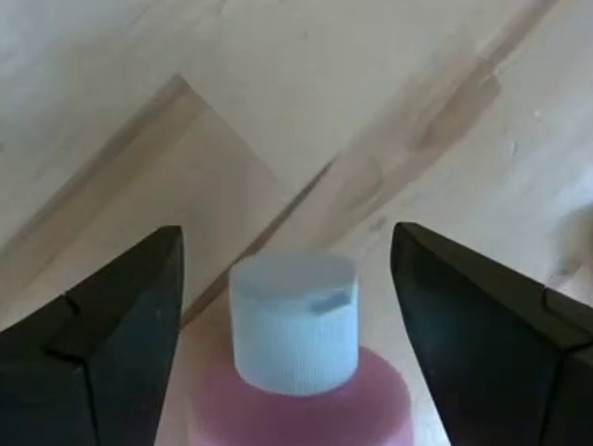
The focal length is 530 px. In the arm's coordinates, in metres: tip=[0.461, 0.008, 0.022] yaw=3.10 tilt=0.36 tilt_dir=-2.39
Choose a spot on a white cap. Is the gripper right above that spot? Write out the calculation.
White cap: at (294, 317)
Going straight down, the gripper lands at: (288, 243)
Gap right in the picture: about -0.005 m
Gap up in the picture: about -0.011 m
Picture right, in the arm's axes = (cos(yaw), sin(yaw)) = (cos(3.10), sin(3.10)) = (-0.999, 0.042)
Picture up, in the arm's axes = (-sin(yaw), cos(yaw)) = (-0.042, -0.999)
Move = gap right * picture right + gap up * picture up = -0.005 * (-0.999, 0.042) + (-0.011) * (-0.042, -0.999) = (0.005, 0.011) m
Goal = tip + move = (0.461, 0.008) + (0.005, 0.011) = (0.466, 0.019) m
Distance to move = sqrt(0.005^2 + 0.011^2) = 0.012 m
Lined up (within 0.02 m)? 0.012 < 0.02, so yes
